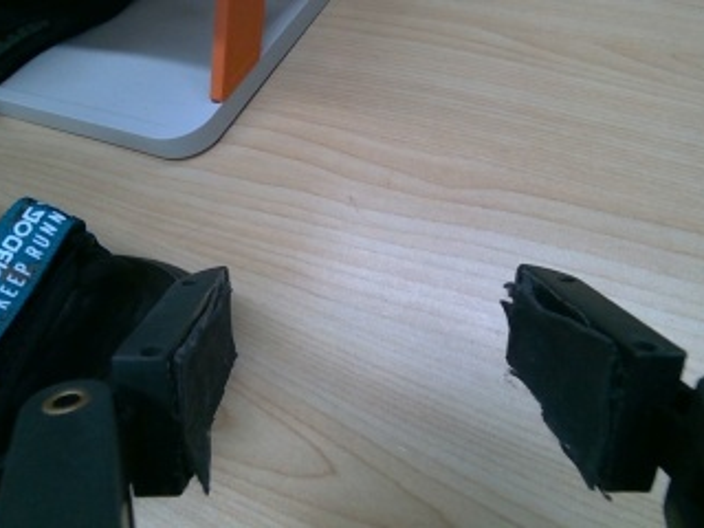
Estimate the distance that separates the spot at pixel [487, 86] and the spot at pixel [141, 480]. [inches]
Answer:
~8.9 inches
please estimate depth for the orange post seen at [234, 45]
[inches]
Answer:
About 8.7 inches.
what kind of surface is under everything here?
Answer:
It's a light wood-grain tabletop.
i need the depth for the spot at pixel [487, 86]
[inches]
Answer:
9.2 inches, roughly.
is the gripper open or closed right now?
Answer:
The gripper is open, with a wide gap between its two jaws.
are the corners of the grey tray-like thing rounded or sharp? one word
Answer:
Rounded
